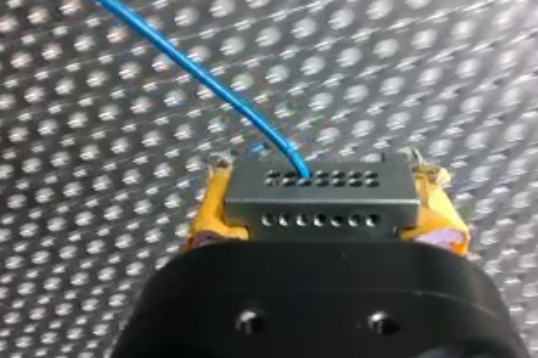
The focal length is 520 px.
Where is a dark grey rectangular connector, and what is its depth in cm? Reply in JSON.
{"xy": [355, 203], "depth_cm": 11.6}
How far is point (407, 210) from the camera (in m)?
0.117
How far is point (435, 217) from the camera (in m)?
0.121
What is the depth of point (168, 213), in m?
0.321
